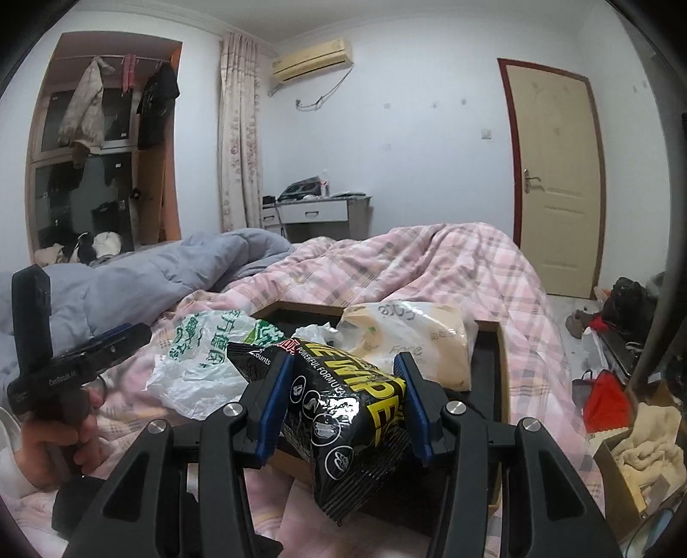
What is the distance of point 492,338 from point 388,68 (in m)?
2.393

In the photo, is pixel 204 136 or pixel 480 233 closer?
pixel 480 233

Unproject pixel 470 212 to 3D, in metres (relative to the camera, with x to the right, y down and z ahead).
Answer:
(1.013, -0.639, 1.836)

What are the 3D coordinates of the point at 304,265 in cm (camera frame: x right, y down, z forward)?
(-6.8, -5.2, 48.5)

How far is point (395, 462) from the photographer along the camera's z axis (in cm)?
9.5

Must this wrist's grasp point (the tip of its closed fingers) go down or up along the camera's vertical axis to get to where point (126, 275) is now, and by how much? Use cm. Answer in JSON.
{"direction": "up", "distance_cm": 6.3}

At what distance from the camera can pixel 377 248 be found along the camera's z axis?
549mm

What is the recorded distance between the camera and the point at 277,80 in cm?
198.1

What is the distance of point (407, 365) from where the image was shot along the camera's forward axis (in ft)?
0.355

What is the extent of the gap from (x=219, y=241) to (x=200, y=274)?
0.118 metres

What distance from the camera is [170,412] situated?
0.731 feet

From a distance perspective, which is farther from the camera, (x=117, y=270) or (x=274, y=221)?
(x=274, y=221)

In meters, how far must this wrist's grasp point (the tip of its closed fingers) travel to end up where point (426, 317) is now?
0.116

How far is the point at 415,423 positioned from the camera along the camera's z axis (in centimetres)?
8.1

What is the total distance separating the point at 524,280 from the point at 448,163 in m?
1.694

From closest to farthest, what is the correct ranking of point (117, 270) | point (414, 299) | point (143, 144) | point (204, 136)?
point (117, 270)
point (414, 299)
point (143, 144)
point (204, 136)

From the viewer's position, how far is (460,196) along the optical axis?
5.995 feet

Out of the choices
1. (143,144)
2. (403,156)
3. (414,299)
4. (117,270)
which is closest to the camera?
(117,270)

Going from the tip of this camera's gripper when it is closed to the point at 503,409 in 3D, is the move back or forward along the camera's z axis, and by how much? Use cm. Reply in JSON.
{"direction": "forward", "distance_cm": 2.4}

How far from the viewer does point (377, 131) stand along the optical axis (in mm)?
1891

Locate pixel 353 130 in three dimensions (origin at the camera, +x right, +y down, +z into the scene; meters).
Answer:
(0.103, -1.404, 1.961)

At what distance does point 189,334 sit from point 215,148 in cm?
206.3

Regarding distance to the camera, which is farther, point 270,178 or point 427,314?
point 270,178

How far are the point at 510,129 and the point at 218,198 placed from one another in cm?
234.7

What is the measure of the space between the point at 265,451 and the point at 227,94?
2.324 m

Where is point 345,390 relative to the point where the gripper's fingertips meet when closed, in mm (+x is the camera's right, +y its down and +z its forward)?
(0, -1, -35)

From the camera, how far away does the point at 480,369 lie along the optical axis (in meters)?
0.236
